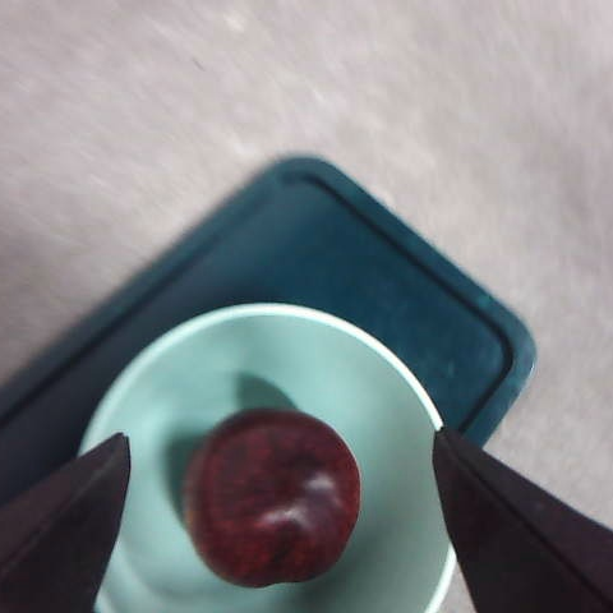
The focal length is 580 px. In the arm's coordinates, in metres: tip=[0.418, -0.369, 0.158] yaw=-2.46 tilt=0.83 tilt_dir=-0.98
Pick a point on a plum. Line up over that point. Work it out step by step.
Plum: at (271, 497)
Spot straight below the gripper: (266, 497)
Error right in the picture ≈ 0.002 m
Error up in the picture ≈ 0.001 m
Picture right, in the arm's axes = (cos(yaw), sin(yaw)) = (cos(-2.46), sin(-2.46)) = (-0.777, -0.630)
Picture up, in the arm's axes = (-sin(yaw), cos(yaw)) = (0.630, -0.777)
Move = error right · picture right + error up · picture up = 0.002 · (-0.777, -0.630) + 0.001 · (0.630, -0.777) = (-0.001, -0.002) m
Target = tip + move = (0.418, -0.369) + (-0.001, -0.002) = (0.417, -0.371) m
Length of the move = √((-0.001)² + (-0.002)²) = 0.002 m
Lined up before the move (within 0.02 m)? 0.002 < 0.02, so yes
